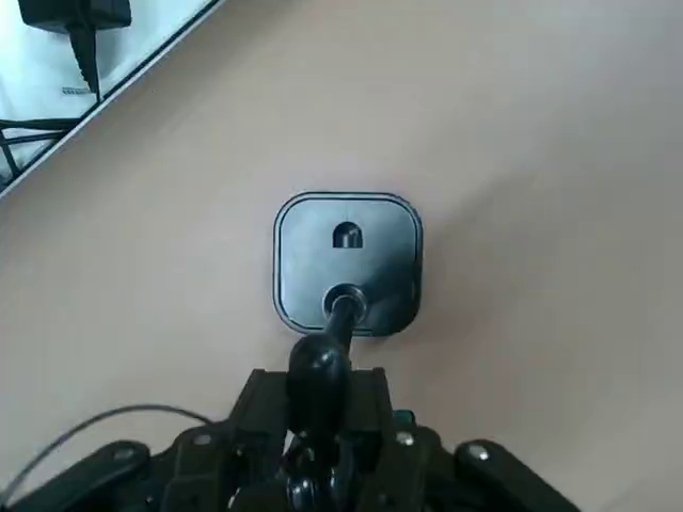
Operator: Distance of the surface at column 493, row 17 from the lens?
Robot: approximately 13.7 in
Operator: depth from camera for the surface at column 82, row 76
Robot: approximately 14.2 in
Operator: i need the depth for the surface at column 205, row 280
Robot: approximately 14.5 in
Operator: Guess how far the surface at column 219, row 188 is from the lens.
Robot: approximately 14.3 in
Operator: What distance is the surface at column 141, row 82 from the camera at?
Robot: approximately 14.1 in
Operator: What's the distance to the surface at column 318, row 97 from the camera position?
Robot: approximately 14.0 in
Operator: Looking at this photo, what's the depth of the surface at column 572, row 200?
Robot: approximately 14.1 in
